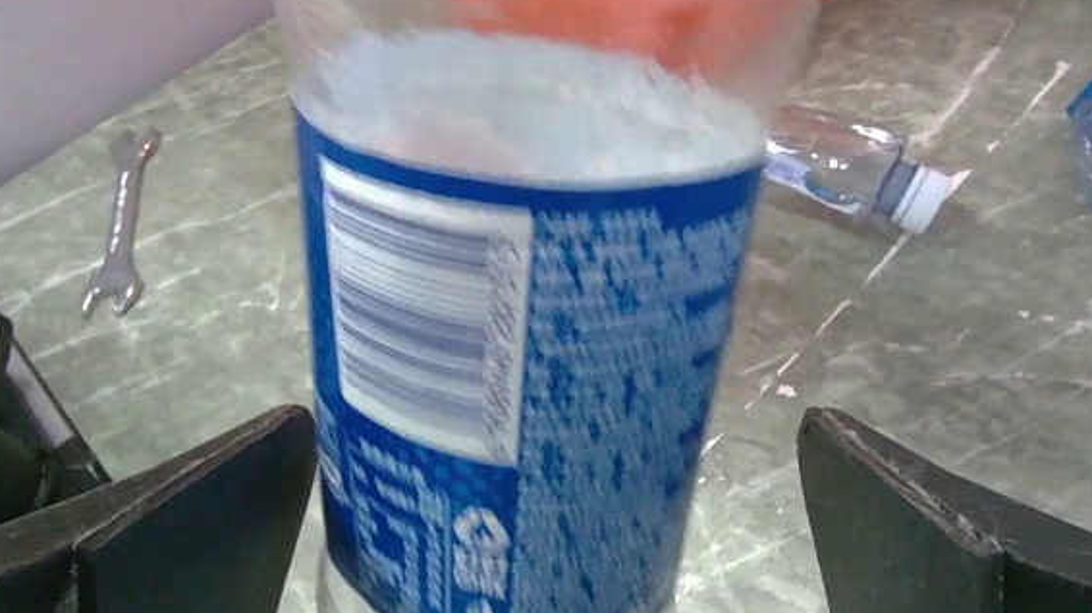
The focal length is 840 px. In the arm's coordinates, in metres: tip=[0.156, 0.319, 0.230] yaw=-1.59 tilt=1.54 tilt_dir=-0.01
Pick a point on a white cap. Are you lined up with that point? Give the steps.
White cap: at (925, 199)
Spot straight below the gripper: (557, 427)
Offset right in the picture ≈ 0.139 m
Offset up in the picture ≈ 0.223 m
Picture right, in the arm's axes = (cos(yaw), sin(yaw)) = (cos(-1.59), sin(-1.59)) = (-0.019, -1.000)
Picture up, in the arm's axes = (-sin(yaw), cos(yaw)) = (1.000, -0.019)
Move = offset right × picture right + offset up × picture up = 0.139 × (-0.019, -1.000) + 0.223 × (1.000, -0.019) = (0.220, -0.143) m
Target = tip + move = (0.156, 0.319) + (0.220, -0.143) = (0.376, 0.176) m
Length of the move = √(0.220² + (-0.143)²) = 0.262 m
Lined up (within 0.02 m)? 0.262 ≥ 0.02, so no
